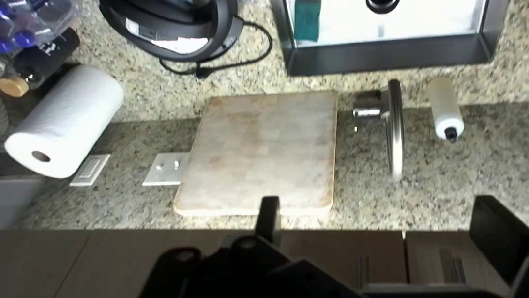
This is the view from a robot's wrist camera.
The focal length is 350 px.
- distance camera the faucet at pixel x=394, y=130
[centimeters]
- It's roughly 65.1 centimeters from the lens.
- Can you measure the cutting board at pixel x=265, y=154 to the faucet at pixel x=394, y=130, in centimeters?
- Around 36.2 centimeters.
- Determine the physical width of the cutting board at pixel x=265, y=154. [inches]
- Close to 15.1 inches.
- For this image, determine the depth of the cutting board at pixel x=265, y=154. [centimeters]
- Around 89.3 centimeters.
